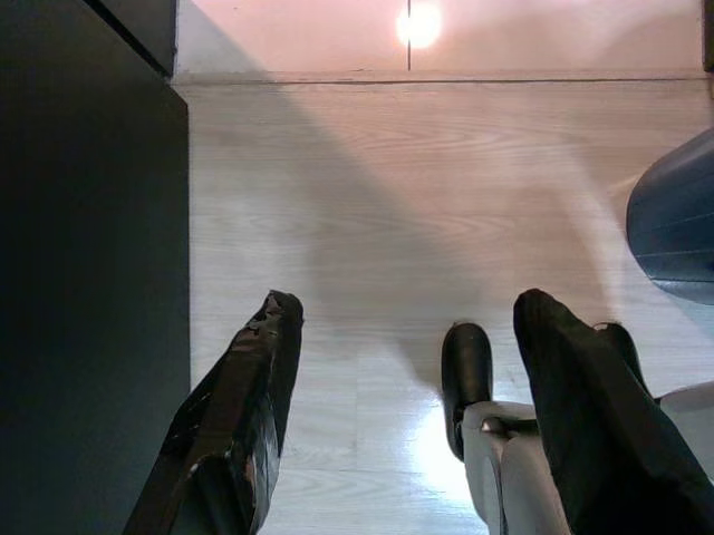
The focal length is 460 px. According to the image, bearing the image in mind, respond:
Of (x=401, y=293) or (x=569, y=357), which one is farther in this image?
(x=401, y=293)

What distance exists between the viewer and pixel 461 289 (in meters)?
0.652

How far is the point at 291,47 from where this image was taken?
68.3 cm

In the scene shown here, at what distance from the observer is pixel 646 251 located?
607mm

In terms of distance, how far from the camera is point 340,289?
0.663 m

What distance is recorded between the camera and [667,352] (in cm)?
63.0

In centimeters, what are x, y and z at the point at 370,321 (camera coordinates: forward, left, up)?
(65.8, -1.5, -8.0)

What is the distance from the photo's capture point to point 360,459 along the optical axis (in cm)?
65.3

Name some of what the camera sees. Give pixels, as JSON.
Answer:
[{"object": "dark panel", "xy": [89, 279]}]

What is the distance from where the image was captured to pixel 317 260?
666mm

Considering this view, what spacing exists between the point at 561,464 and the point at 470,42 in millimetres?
700

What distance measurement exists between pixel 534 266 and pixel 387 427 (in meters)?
0.312

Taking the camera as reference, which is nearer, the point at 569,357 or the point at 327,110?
the point at 569,357

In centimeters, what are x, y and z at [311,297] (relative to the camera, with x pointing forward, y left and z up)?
(66.5, 7.1, -4.5)

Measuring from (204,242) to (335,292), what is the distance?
21.0cm

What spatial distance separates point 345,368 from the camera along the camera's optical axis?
659mm

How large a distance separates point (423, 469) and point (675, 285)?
42.3 cm
